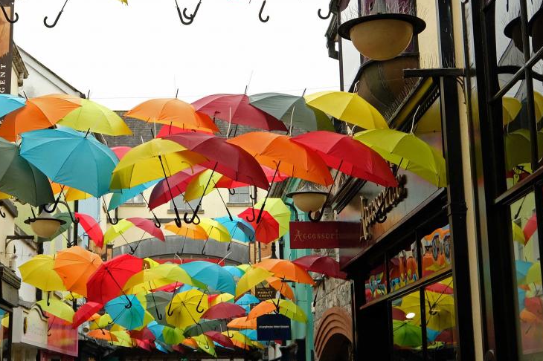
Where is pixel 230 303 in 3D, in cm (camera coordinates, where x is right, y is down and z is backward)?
(-84, 253, -1947)

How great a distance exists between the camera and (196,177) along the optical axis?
11865 millimetres

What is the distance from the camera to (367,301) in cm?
1319

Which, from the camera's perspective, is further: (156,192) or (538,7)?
(156,192)

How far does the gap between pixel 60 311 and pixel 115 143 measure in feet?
63.6

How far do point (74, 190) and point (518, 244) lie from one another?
235 inches

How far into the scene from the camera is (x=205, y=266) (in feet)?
56.4

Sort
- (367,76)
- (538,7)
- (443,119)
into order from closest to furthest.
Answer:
(538,7)
(443,119)
(367,76)

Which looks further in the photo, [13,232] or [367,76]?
[13,232]

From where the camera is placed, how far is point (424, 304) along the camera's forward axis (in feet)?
32.1

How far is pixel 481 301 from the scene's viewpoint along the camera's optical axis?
24.7 ft

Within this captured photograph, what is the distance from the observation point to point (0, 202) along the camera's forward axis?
39.6 feet

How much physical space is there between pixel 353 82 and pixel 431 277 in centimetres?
357

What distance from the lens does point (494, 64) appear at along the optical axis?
738 cm

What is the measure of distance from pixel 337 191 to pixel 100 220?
2020 centimetres

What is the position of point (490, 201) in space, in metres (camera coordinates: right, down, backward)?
(1.68, 0.16, -7.36)

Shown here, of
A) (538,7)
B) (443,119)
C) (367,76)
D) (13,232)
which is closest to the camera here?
(538,7)

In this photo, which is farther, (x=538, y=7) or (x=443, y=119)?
(x=443, y=119)

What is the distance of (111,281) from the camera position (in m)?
15.1

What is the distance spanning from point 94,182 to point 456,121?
3.53 meters

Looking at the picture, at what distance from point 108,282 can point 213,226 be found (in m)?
2.16

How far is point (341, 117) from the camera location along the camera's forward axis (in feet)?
29.6

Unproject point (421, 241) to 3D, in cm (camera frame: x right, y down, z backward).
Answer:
(154, 63, -986)
